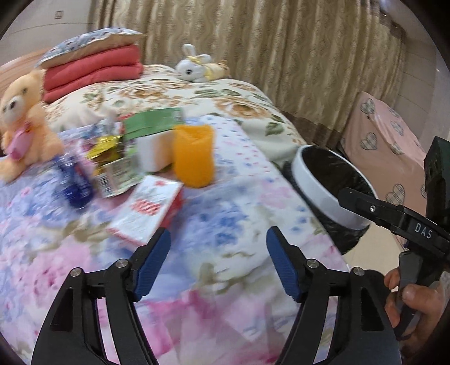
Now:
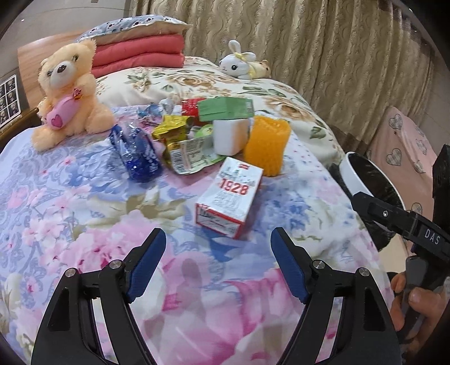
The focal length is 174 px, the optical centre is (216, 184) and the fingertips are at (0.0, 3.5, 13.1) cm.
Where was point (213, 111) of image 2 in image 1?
[135, 128]
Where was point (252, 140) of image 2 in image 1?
[176, 153]
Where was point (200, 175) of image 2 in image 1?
[128, 195]
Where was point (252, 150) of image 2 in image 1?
[177, 163]
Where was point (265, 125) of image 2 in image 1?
[182, 136]
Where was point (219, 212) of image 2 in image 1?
[126, 235]
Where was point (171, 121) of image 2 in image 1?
[102, 144]
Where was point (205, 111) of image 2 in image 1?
[129, 130]
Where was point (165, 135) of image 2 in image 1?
[98, 158]
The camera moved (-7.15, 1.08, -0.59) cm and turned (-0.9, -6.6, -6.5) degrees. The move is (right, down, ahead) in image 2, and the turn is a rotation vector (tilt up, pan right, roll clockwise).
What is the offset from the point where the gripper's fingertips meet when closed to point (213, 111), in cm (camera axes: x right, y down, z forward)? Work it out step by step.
In image 1: (135, 128)
Lens distortion: too large to triangulate
Depth: about 22.0 cm
Right of the camera: about -0.4 cm
Down from the camera: about -9.9 cm
From the fingertips = (right, down, depth) - fingertips = (-0.4, -9.9, 22.0) - (0.0, 3.5, 13.1) = (-0.4, -13.4, 8.9) cm
If I closed now, would that point be between the fingertips? no
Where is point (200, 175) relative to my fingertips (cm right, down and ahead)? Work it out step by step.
In image 1: (128, 195)
Lens distortion: too large to triangulate
Depth: about 22.6 cm
Right of the camera = (x - centre x) * depth / focal length = (200 - 216) * 22.6 / 174 = -2.1 cm
Down from the camera = (y - centre y) * depth / focal length = (175 - 184) * 22.6 / 174 = -1.2 cm
From the fingertips = (right, down, depth) - fingertips = (-2.1, -1.2, 22.6) - (0.0, 3.5, 13.1) = (-2.1, -4.7, 9.5) cm
If I closed now, would that point be between the fingertips? no
